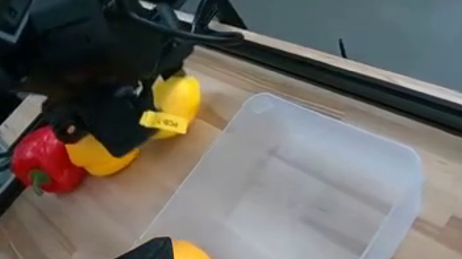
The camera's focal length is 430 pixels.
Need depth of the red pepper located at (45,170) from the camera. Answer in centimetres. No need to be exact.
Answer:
About 52cm.
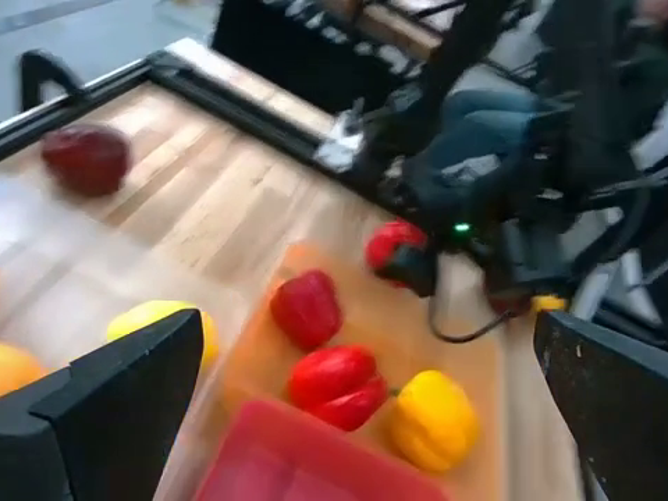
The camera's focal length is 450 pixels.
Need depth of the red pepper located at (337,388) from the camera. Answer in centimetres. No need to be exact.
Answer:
About 37cm.
